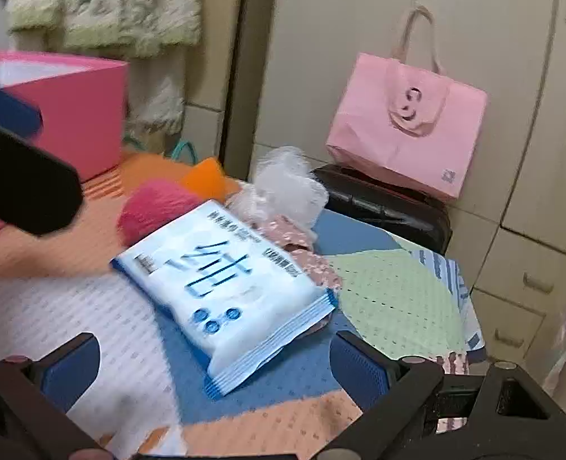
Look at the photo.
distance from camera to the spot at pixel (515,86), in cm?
85.1 centimetres

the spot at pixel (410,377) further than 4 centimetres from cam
yep

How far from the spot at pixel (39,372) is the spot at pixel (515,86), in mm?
1056 millimetres

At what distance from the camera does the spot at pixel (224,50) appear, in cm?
119.1 centimetres

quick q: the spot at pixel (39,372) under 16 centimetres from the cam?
yep

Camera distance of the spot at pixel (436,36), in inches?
34.6 inches

